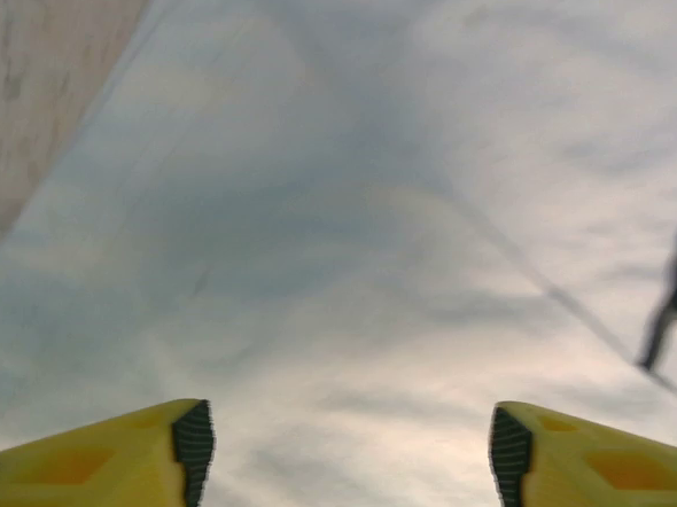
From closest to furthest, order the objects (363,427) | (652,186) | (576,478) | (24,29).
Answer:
(576,478), (24,29), (363,427), (652,186)

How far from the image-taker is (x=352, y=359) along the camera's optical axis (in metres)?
0.14

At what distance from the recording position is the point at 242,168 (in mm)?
129

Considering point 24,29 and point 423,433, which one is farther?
point 423,433

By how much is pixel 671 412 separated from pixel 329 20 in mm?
197

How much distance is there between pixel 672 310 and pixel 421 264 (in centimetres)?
11.2

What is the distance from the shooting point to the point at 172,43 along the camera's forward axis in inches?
4.81

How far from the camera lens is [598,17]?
15.7 centimetres

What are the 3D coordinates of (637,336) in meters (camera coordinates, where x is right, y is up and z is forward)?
(0.116, -0.032, 0.171)

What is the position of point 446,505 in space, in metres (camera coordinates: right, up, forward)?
(0.038, -0.088, 0.153)

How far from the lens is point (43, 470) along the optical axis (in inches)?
2.56

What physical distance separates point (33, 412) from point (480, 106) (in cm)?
16.0

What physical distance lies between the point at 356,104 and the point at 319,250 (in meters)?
0.05

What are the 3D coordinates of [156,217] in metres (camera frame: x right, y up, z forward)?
(-0.050, 0.010, 0.124)

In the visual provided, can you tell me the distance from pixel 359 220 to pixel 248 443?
7.6 cm

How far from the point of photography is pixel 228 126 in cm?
12.7

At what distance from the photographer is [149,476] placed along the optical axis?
6.7 centimetres

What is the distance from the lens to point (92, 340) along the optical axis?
0.398 ft

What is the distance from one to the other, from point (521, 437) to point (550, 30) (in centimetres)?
13.8

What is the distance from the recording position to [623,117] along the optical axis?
16.3 centimetres

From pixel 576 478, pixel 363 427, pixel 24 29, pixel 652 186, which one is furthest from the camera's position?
pixel 652 186

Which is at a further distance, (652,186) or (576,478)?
(652,186)

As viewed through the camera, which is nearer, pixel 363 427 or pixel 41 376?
pixel 41 376
